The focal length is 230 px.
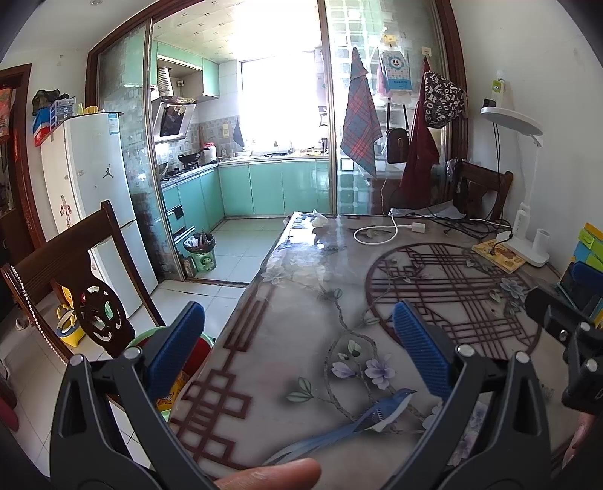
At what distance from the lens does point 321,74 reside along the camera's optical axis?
8.210 ft

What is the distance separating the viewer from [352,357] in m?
0.299

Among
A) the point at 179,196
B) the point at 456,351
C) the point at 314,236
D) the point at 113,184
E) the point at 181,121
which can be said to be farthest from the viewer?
the point at 181,121

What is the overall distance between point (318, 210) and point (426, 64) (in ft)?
7.044

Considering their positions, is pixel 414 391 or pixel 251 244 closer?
pixel 414 391

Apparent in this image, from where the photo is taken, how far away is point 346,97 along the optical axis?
41.53 inches

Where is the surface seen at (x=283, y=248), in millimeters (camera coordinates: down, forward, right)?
(32, 614, -45)

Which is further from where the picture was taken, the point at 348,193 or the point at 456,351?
the point at 348,193

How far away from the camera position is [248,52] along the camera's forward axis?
2.377 metres

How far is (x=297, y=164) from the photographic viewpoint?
2.645 metres

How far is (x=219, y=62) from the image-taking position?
2.521 m

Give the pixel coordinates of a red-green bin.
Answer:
(199, 354)

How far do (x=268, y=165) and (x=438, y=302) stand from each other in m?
2.603

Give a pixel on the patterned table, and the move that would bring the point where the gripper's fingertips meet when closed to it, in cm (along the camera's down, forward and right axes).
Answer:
(301,300), offset (8.6, 29.4, 0.2)

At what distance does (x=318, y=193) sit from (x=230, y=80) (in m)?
2.140

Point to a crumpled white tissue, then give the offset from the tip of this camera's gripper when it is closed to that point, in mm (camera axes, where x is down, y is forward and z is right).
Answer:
(320, 219), offset (-88, 594, 62)

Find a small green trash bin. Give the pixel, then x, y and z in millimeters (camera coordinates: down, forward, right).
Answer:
(201, 254), at (148, 1823, -831)

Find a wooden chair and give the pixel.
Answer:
(75, 271)

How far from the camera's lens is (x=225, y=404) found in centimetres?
23.2

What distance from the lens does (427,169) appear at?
1037 mm

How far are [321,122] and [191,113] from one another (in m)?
1.732

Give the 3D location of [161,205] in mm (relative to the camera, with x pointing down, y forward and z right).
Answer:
(-234, 1518, -1049)
